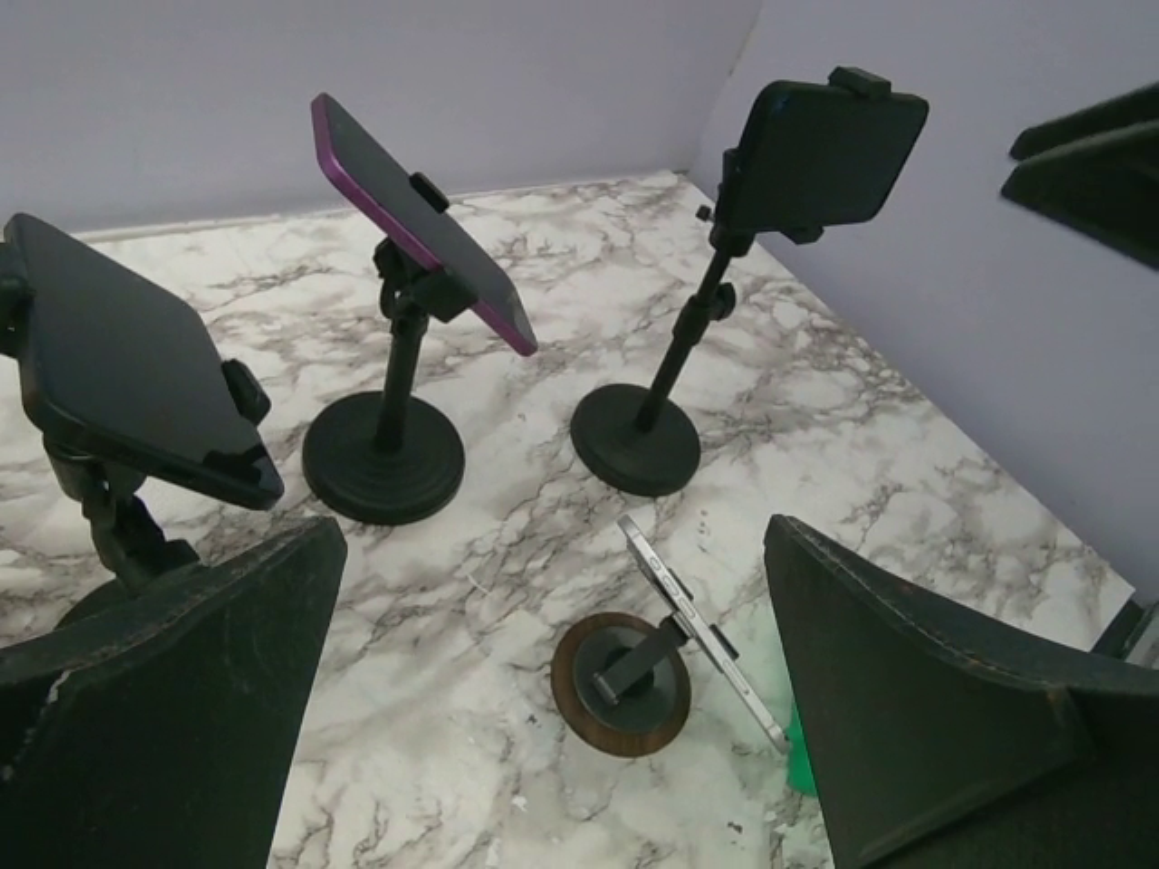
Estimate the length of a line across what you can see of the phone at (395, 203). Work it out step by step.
True size: about 14.7 cm
Endpoints: (312, 120), (537, 345)
Apparent size = sqrt((537 - 312)^2 + (345 - 120)^2) = 318 px
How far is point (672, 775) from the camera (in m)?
0.43
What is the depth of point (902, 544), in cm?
62.5
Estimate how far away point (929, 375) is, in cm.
81.3
